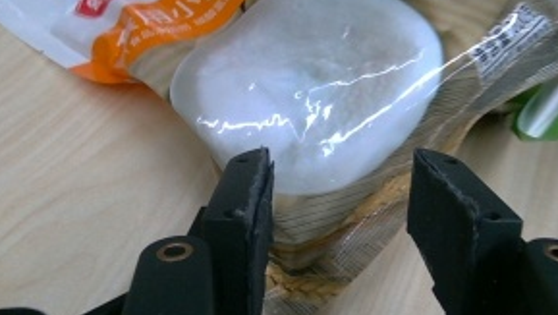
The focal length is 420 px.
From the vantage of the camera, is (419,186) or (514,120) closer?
(419,186)

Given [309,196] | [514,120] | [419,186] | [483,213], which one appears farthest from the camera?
[514,120]

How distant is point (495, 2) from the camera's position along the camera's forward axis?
138mm

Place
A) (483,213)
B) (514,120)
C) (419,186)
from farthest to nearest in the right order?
(514,120), (419,186), (483,213)

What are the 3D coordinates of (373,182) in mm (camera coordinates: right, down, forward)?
(30, 8, 129)

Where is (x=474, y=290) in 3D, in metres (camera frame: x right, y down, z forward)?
(0.034, 0.023, 0.070)

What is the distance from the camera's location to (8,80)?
0.570 ft

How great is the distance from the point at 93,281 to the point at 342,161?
0.085 m

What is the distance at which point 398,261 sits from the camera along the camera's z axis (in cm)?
14.1

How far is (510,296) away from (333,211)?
6.3 cm

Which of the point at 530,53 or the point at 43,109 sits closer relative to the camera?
the point at 530,53

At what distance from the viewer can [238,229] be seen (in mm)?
72

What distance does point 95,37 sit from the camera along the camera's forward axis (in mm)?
182

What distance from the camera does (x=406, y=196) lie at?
12.9cm

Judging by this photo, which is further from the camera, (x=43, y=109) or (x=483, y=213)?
(x=43, y=109)

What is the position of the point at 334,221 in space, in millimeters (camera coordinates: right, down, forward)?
(17, 20, 128)

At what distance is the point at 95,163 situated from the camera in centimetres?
15.5

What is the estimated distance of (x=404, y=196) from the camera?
0.423 feet

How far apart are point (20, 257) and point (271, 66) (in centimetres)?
10.0

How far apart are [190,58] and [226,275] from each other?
97 millimetres

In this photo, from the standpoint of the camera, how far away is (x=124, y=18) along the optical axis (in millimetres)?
175

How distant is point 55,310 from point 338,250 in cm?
8.6
